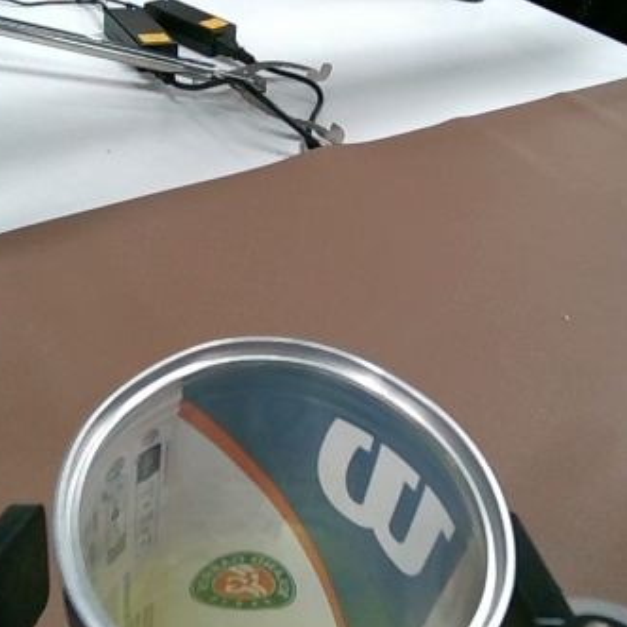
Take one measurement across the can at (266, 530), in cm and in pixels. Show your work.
Real size ≈ 8.3 cm
Opposite edges: (51, 530), (512, 530)
Apparent size = 512 - 51 = 461 px
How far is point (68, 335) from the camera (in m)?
0.43
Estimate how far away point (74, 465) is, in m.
0.14
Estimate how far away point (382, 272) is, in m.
0.53
